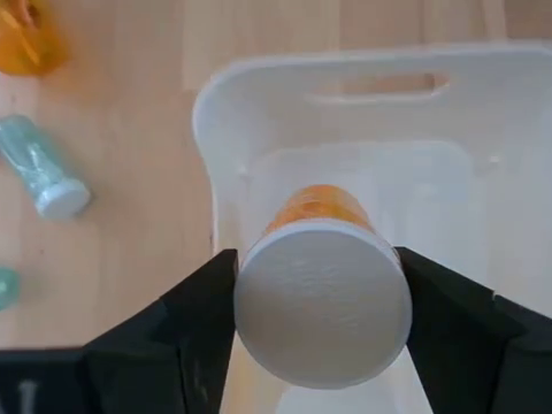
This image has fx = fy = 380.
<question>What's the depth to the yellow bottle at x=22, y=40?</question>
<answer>Approximately 21.4 centimetres.</answer>
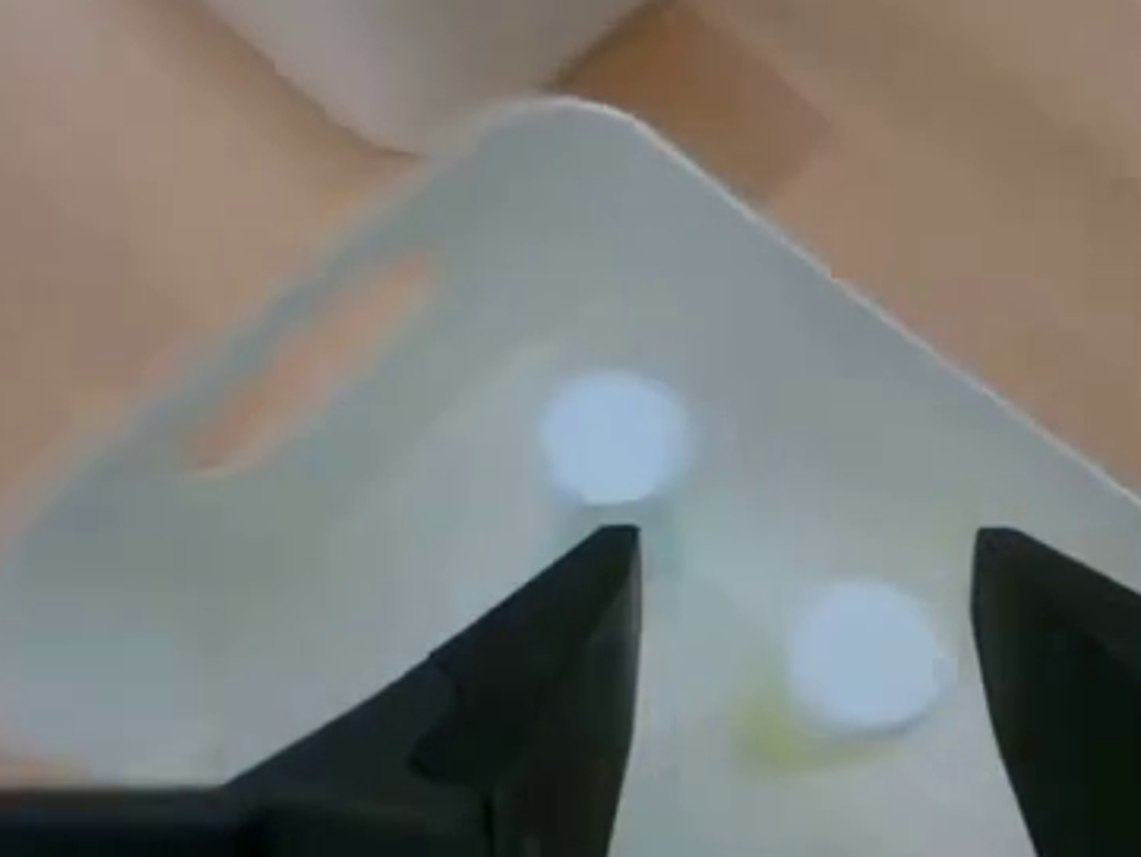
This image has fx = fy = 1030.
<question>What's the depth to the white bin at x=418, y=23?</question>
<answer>Approximately 23.0 centimetres.</answer>
